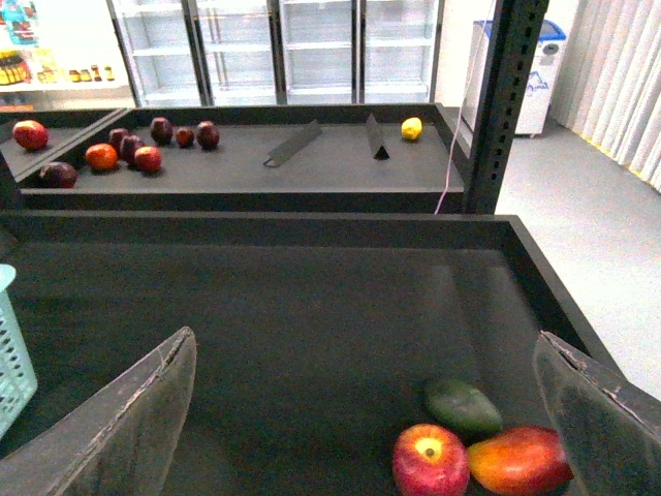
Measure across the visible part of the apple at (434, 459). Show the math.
Physical span ≈ 7.6 cm
Edges: (392, 459), (467, 459)
Apparent span = 467 - 392 = 75 px
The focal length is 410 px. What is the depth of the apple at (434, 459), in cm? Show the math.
Distance = focal length × physical span / apparent span = 410 × 7.6 / 75 = 41.5 cm
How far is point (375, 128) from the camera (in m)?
1.369
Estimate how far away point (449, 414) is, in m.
0.493
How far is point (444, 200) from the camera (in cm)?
90.2
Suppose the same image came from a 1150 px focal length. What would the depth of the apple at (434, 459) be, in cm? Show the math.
Distance = focal length × physical span / apparent span = 1150 × 7.6 / 75 = 116.5 cm
